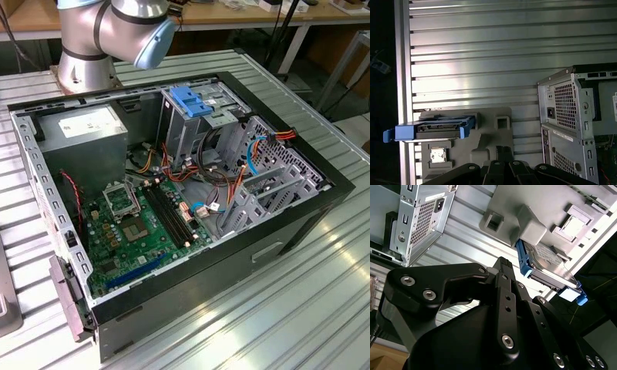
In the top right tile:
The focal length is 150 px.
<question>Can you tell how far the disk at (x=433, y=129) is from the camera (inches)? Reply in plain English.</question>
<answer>The disk at (x=433, y=129) sits 8.5 in from the camera.</answer>
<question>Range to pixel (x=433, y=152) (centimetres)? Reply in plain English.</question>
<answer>The estimated depth of pixel (x=433, y=152) from the camera is 34.5 cm.</answer>
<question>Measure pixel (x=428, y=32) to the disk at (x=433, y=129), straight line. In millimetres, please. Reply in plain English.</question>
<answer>The direct distance between pixel (x=428, y=32) and the disk at (x=433, y=129) works out to 275 mm.</answer>
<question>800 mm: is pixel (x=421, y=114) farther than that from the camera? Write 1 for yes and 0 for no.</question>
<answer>0</answer>
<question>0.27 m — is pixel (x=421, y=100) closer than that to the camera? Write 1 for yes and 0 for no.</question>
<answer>0</answer>
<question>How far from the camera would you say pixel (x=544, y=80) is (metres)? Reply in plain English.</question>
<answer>From where the picture was taken, pixel (x=544, y=80) is about 0.325 m away.</answer>
